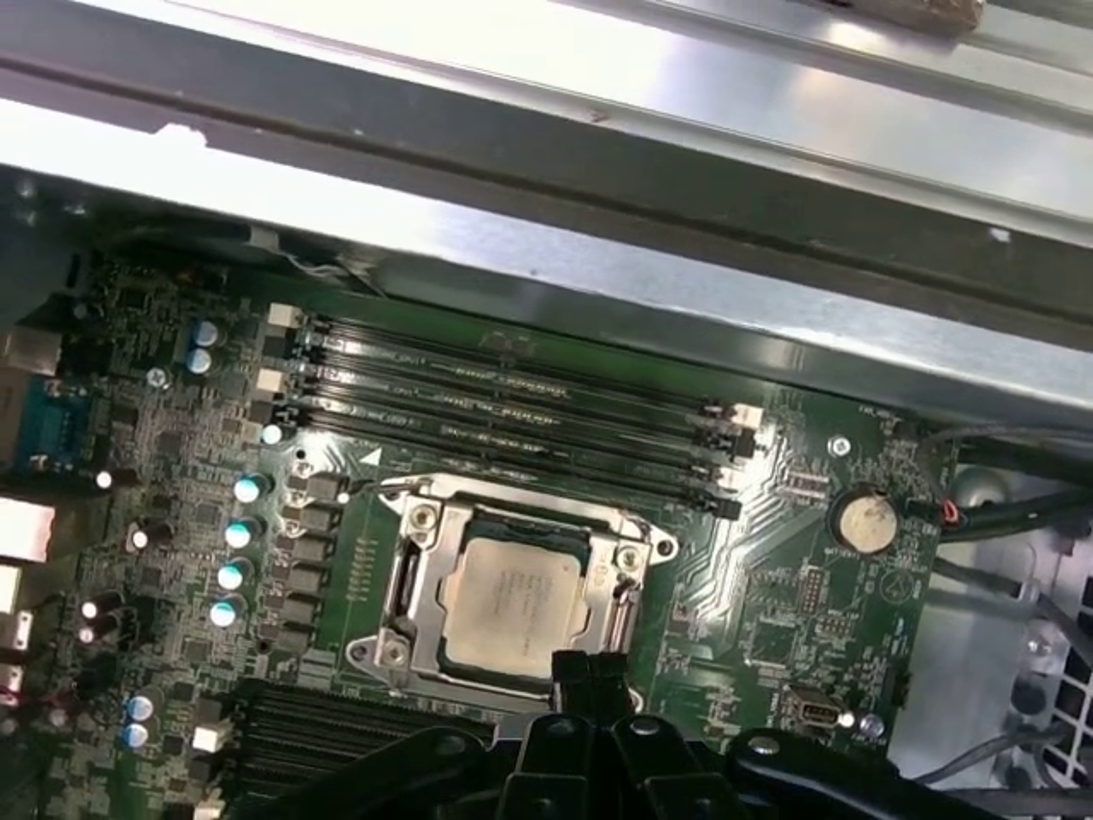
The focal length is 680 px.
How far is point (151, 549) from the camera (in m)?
0.222
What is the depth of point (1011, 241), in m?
0.079
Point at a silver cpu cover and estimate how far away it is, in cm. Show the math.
Pixel: (509, 576)
Endpoints: (392, 576), (633, 626)
Span in pixels = sqrt((633 - 392)^2 + (626 - 576)^2) = 246 px
Actual span: about 8.1 cm
Distance from the camera = focal length * actual span / span in pixels = 680 * 8.1 / 246 = 22.4 cm
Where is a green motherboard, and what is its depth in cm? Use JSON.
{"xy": [325, 392], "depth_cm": 22.0}
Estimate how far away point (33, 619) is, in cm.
20.8
